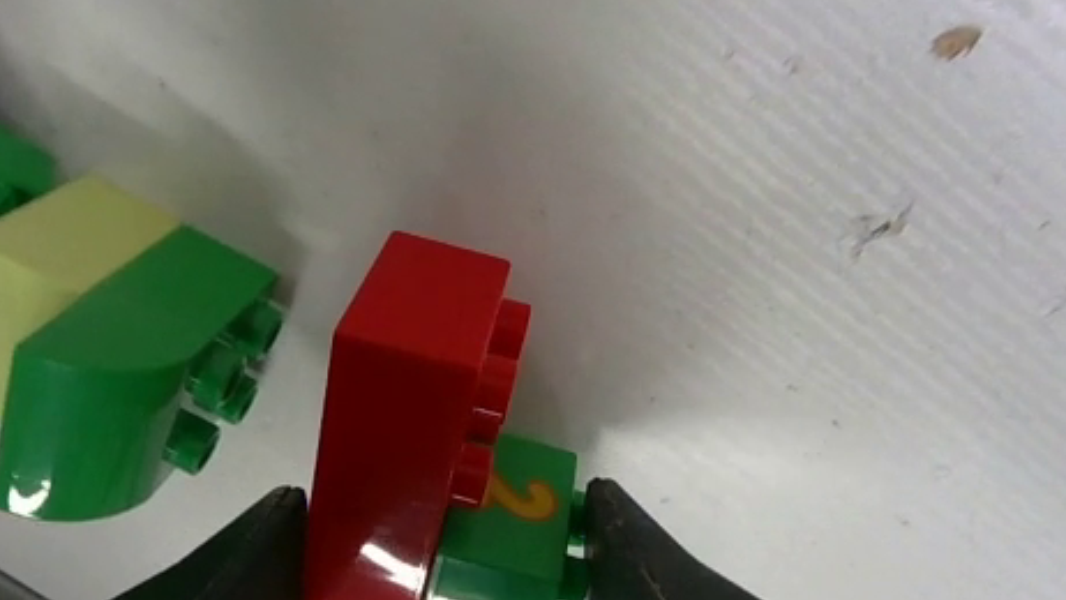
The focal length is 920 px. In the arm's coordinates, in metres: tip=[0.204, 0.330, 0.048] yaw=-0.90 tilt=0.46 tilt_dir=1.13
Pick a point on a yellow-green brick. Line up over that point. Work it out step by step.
Yellow-green brick: at (31, 261)
Where the gripper would land: (477, 434)
Error right in the picture: about -0.061 m
Error up in the picture: about 0.041 m
Picture right, in the arm's axes = (cos(yaw), sin(yaw)) = (cos(-0.90), sin(-0.90)) = (0.622, -0.783)
Picture up, in the arm's axes = (-sin(yaw), cos(yaw)) = (0.783, 0.622)
Move = error right * picture right + error up * picture up = -0.061 * (0.622, -0.783) + 0.041 * (0.783, 0.622) = (-0.006, 0.073) m
Target = tip + move = (0.204, 0.330) + (-0.006, 0.073) = (0.198, 0.403) m
Length of the move = sqrt((-0.006)^2 + 0.073^2) = 0.073 m
Lined up to begin with (within 0.02 m)? 0.073 >= 0.02, so no
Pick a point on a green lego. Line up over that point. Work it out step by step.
Green lego: at (176, 326)
Where the gripper would land: (477, 434)
Error right in the picture: about -0.041 m
Error up in the picture: about 0.030 m
Picture right, in the arm's axes = (cos(yaw), sin(yaw)) = (cos(-0.90), sin(-0.90)) = (0.622, -0.783)
Picture up, in the arm's axes = (-sin(yaw), cos(yaw)) = (0.783, 0.622)
Move = error right * picture right + error up * picture up = -0.041 * (0.622, -0.783) + 0.030 * (0.783, 0.622) = (-0.002, 0.051) m
Target = tip + move = (0.204, 0.330) + (-0.002, 0.051) = (0.202, 0.381) m
Length of the move = sqrt((-0.002)^2 + 0.051^2) = 0.051 m
Lined up to begin with (within 0.02 m)? 0.051 >= 0.02, so no
